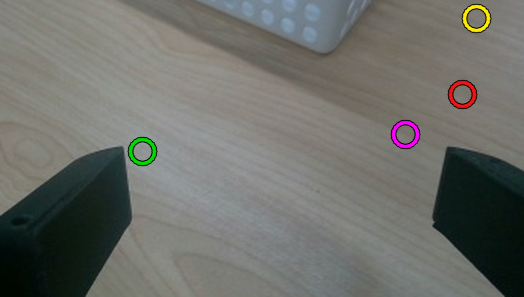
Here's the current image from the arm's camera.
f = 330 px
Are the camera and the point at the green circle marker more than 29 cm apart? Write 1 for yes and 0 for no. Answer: 0
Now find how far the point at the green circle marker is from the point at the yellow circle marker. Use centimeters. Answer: 22.1
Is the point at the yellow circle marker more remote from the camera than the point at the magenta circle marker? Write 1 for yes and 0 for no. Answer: 1
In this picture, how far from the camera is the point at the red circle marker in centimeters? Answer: 18.1
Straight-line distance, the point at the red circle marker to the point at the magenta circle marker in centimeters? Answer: 4.5
